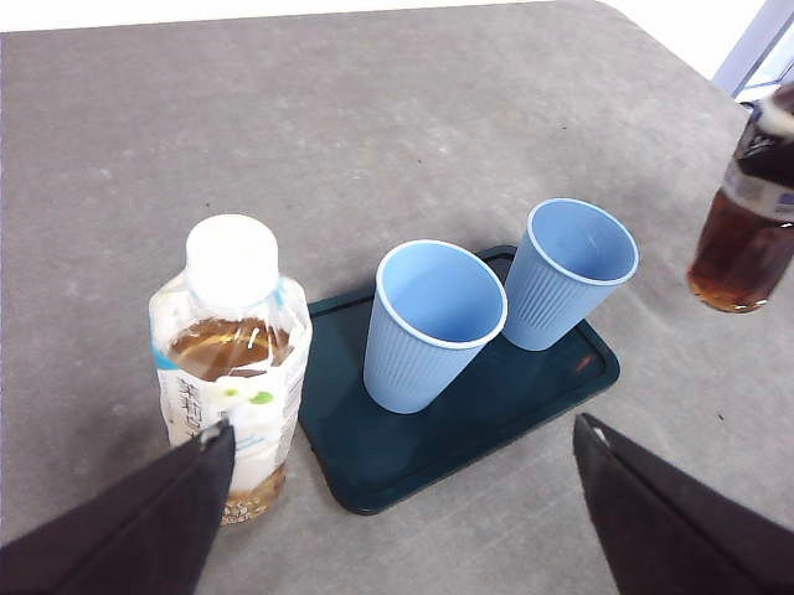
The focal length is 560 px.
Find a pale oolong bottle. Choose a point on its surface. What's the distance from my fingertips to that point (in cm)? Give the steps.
Where the fingertips would meet: at (410, 433), depth ~ 12.3 cm
Pale oolong bottle: at (230, 319), depth ~ 20.8 cm
Ahead = object depth - fingertip depth = 20.8 - 12.3 = 8.5 cm
Right of the fingertips ~ -6.6 cm
Down from the fingertips ~ -2.2 cm
Distance = sqrt(ahead**2 + right**2 + down**2) = sqrt(8.5**2 + (-6.6)**2 + (-2.2)**2) = 11.0 cm
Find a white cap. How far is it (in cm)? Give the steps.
Location: (232, 248)
Edge pixels: (231, 215), (231, 316)
Size in the image = 316 - 215 = 101 px
Physical size ~ 3.7 cm
Distance = focal length * physical size / size in the image = 560 * 3.7 / 101 = 20.5 cm
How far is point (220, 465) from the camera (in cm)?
11.3
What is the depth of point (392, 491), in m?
0.369
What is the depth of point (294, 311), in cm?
22.9
